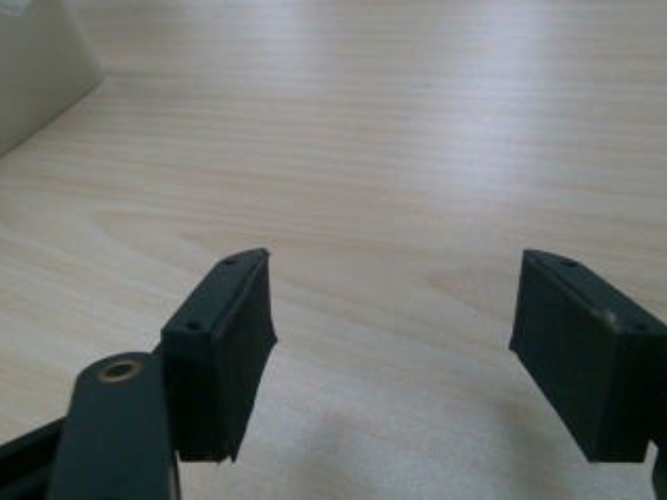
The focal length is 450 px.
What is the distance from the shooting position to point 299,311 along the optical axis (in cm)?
14.8

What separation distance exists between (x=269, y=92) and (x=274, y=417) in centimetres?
18.2

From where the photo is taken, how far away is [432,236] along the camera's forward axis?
15.9 centimetres

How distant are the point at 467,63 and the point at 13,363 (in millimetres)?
235

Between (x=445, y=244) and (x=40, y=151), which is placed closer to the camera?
(x=445, y=244)

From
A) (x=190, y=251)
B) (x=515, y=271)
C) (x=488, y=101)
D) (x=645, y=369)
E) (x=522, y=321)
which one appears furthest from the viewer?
(x=488, y=101)

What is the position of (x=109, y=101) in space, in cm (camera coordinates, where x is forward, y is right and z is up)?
(27.7, -13.5, 9.0)

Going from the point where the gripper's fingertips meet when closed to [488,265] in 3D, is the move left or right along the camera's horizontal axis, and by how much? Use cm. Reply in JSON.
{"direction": "right", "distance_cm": 3.7}

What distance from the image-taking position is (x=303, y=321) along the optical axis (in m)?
0.145

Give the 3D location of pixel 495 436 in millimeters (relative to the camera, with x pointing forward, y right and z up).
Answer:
(111, 40, -47)

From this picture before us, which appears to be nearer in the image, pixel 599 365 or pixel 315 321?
pixel 599 365

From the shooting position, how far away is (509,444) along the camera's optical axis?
109mm

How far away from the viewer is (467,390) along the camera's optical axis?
12.0 cm

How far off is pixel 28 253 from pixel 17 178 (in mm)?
66

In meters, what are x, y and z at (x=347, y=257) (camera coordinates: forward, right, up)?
(0.160, 0.005, -0.003)

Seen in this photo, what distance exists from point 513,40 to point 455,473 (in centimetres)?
22.3

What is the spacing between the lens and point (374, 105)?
22.2cm

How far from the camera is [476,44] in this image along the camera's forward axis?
0.797 feet

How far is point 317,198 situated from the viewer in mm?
184

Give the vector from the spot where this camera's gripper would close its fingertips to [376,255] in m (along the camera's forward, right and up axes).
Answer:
(0.046, 0.002, 0.005)

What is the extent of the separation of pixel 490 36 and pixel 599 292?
217 mm

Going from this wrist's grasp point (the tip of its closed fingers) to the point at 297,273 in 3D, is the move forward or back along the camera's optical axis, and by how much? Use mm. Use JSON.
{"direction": "forward", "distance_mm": 47}

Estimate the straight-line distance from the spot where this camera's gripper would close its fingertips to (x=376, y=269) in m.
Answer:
0.042

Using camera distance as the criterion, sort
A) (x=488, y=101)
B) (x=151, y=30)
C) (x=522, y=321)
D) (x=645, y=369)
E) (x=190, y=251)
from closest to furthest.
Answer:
(x=645, y=369) < (x=522, y=321) < (x=190, y=251) < (x=488, y=101) < (x=151, y=30)

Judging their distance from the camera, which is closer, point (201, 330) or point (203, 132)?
point (201, 330)

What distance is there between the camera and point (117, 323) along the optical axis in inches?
6.25

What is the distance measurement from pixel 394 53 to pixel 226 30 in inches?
5.35
